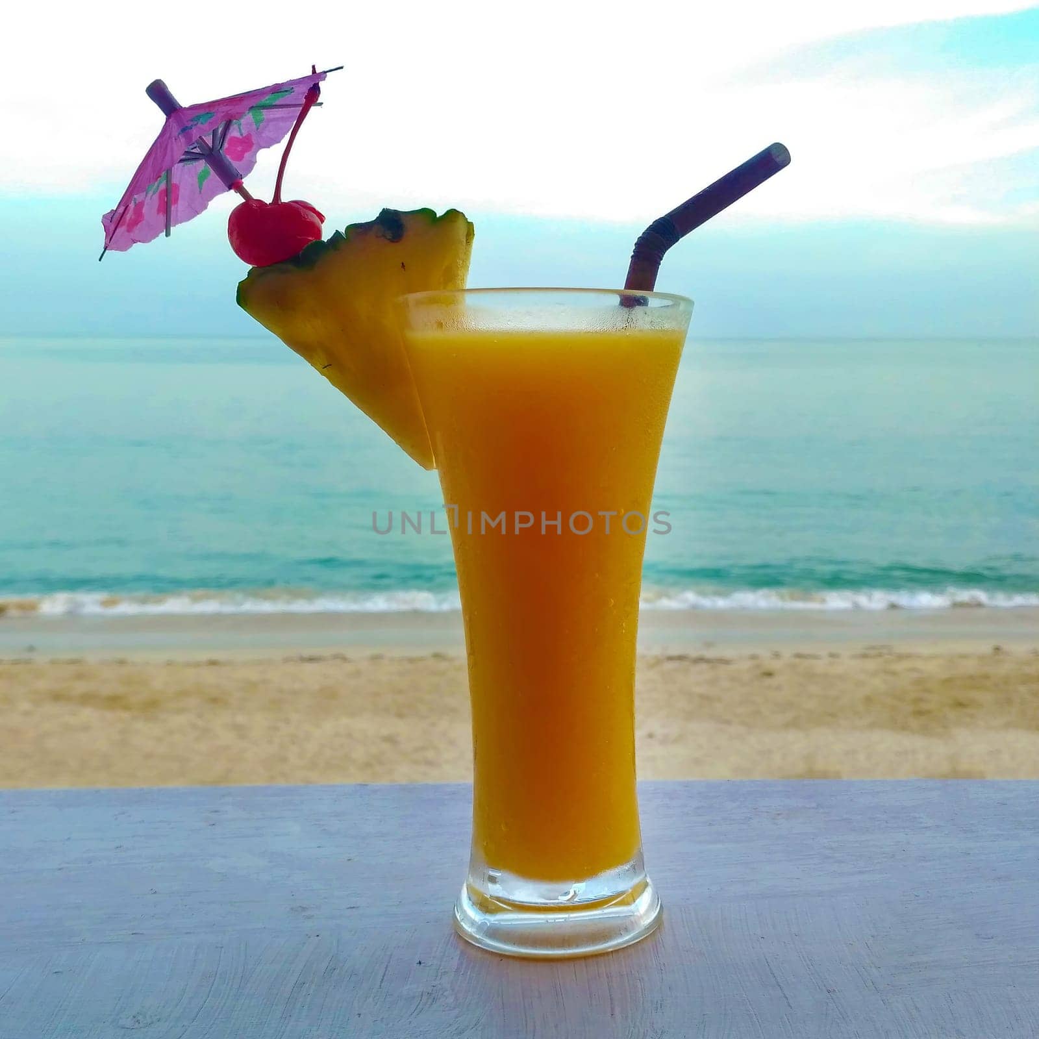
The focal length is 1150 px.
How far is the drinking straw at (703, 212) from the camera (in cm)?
32.5
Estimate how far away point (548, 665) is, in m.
0.319
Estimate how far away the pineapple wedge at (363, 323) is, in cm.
32.0
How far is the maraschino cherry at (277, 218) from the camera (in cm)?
31.6
